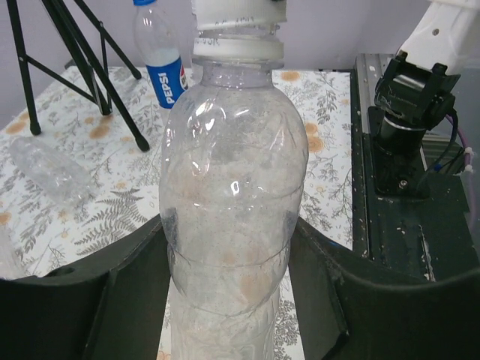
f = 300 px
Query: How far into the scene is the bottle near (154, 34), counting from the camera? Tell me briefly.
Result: The depth of the bottle near (154, 34) is 405 mm.
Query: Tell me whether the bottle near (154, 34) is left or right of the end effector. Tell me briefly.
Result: Relative to the gripper, the bottle near (154, 34) is on the left.
